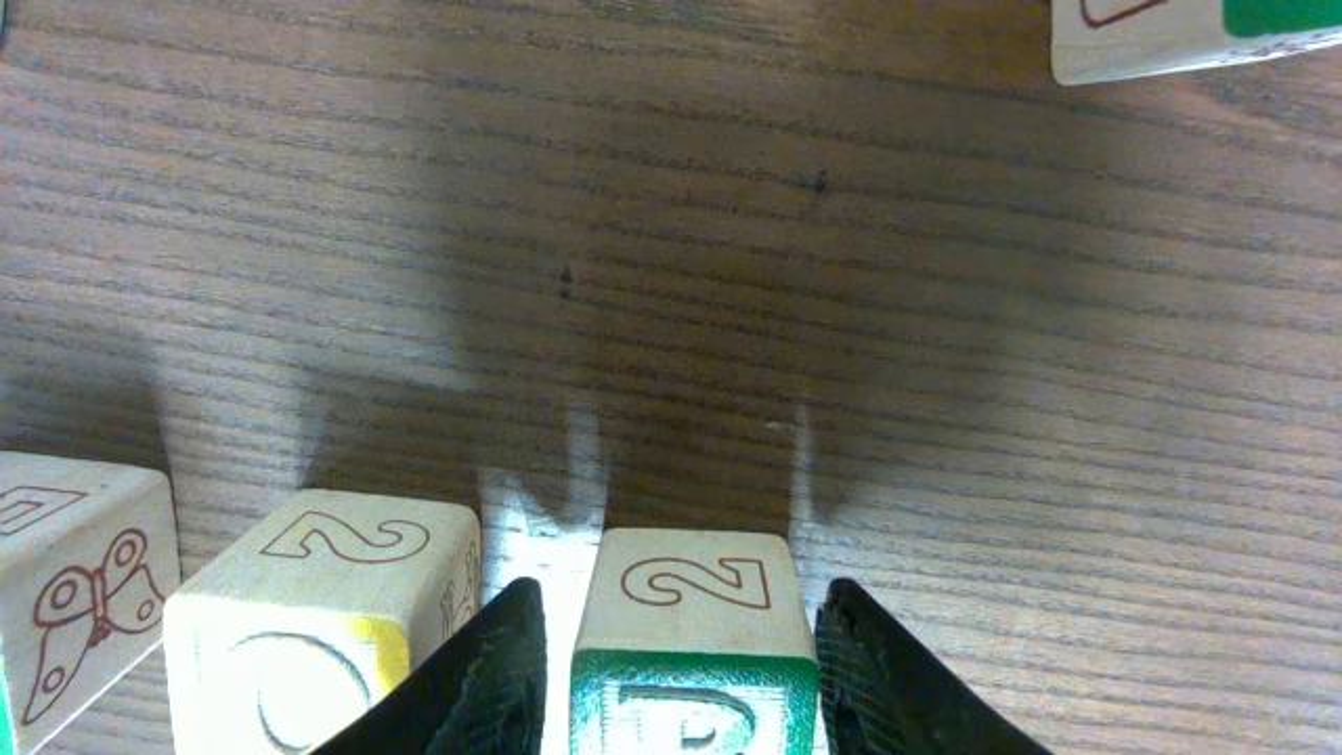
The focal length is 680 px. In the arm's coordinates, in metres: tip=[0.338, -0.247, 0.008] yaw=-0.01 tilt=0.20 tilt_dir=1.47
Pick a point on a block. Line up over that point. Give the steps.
Block: at (91, 573)
Where the gripper would land: (669, 620)
Offset right in the picture: about -0.081 m
Offset up in the picture: about 0.006 m
Picture right, in the arm's axes = (cos(yaw), sin(yaw)) = (cos(-0.01), sin(-0.01)) = (1.000, -0.010)
Picture up, in the arm's axes = (-sin(yaw), cos(yaw)) = (0.010, 1.000)
Move = offset right * picture right + offset up * picture up = -0.081 * (1.000, -0.010) + 0.006 * (0.010, 1.000) = (-0.081, 0.007) m
Goal = tip + move = (0.338, -0.247) + (-0.081, 0.007) = (0.257, -0.240) m
Distance to move = sqrt((-0.081)^2 + 0.007^2) = 0.081 m
Lined up before moving (within 0.02 m)? 0.081 >= 0.02, so no
